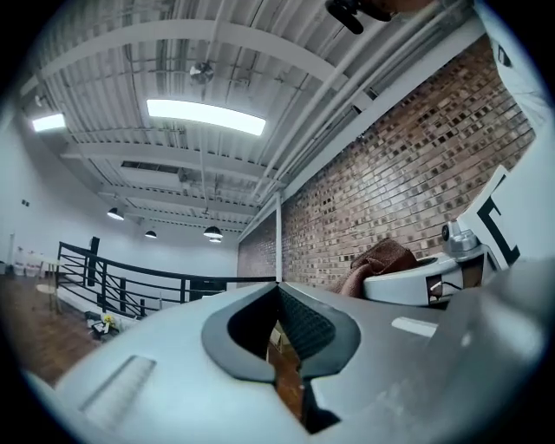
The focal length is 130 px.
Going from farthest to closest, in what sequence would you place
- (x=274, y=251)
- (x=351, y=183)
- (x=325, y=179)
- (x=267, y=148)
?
(x=274, y=251)
(x=267, y=148)
(x=325, y=179)
(x=351, y=183)

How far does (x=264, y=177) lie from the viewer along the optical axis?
2125 mm

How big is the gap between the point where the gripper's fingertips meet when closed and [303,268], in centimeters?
175.3

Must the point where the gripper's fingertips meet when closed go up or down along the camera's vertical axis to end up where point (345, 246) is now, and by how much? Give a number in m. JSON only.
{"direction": "down", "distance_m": 0.211}

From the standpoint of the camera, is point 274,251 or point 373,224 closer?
point 373,224

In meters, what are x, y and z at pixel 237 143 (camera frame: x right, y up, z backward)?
(-0.645, 1.235, -1.920)

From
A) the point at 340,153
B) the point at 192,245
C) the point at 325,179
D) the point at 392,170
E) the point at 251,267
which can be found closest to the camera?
the point at 392,170

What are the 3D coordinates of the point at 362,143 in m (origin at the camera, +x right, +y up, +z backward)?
(0.852, 0.759, -1.072)

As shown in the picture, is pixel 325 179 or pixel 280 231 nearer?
pixel 325 179

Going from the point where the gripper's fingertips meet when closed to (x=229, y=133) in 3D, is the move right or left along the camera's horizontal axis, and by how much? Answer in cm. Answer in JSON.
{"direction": "left", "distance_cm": 72.7}

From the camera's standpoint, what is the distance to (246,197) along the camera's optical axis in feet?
11.839

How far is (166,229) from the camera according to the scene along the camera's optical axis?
5115 mm

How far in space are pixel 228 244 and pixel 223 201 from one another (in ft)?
10.120

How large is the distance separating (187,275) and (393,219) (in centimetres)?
247.4

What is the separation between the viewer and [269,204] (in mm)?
2874

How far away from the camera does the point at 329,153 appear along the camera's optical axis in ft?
4.923

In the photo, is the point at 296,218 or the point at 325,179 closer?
the point at 325,179

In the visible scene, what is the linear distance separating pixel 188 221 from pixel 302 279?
5.178m

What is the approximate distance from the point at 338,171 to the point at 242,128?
3.643 ft

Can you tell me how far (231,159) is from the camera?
2192mm

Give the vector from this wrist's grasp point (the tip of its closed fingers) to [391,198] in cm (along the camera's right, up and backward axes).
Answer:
(86.9, 21.5, -70.2)

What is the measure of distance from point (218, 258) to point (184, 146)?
5.142 meters

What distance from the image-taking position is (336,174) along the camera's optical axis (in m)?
1.389

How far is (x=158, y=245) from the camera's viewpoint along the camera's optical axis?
4714mm

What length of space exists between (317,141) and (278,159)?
766 mm

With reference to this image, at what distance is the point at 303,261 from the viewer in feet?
5.726

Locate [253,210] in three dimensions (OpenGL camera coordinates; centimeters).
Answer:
(-74.1, 28.6, -414.8)
